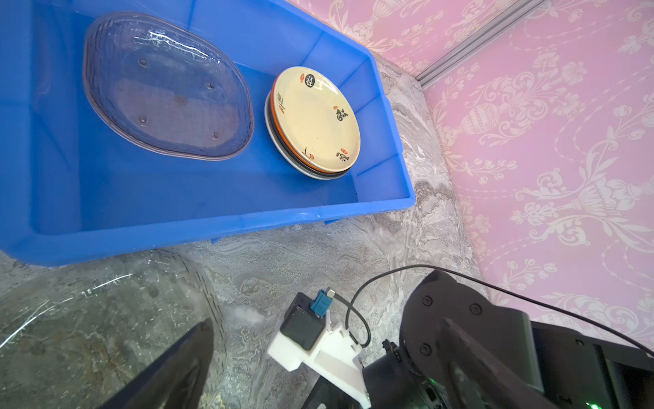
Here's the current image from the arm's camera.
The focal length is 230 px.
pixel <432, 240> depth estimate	0.525 m.
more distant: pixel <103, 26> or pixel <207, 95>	Pixel <207, 95>.
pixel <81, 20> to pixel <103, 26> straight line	0.045 m.
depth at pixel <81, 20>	0.217 m.
